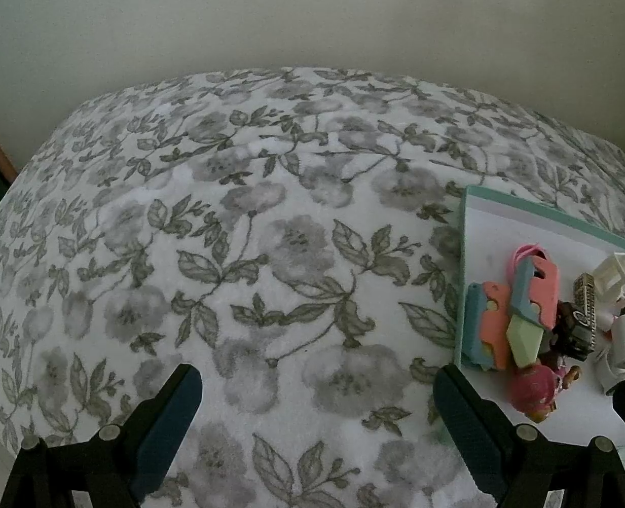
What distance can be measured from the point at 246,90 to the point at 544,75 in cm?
53.6

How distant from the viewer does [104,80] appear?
560 millimetres

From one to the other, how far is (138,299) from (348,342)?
0.652ft

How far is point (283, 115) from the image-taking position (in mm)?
400

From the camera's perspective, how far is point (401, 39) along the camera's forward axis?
0.43 m

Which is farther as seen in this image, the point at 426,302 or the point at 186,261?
the point at 186,261

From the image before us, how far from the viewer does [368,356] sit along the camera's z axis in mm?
223

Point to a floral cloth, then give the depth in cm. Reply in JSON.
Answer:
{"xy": [266, 249], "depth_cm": 28.1}

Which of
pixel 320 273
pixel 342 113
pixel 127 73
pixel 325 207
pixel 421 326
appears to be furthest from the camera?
pixel 127 73

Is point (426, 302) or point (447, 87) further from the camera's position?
point (447, 87)

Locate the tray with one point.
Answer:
[468, 259]

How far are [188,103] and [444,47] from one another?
0.45 m

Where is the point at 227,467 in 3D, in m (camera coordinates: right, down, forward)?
(-0.063, 0.153, 0.181)

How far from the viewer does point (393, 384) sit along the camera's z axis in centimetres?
21.0

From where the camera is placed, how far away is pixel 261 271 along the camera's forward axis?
0.883ft

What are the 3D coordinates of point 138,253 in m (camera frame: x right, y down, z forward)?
(-0.182, -0.004, 0.291)

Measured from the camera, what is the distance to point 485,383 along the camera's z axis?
19.9 cm

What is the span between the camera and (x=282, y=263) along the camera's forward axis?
10.70 inches

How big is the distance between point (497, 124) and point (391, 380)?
398mm
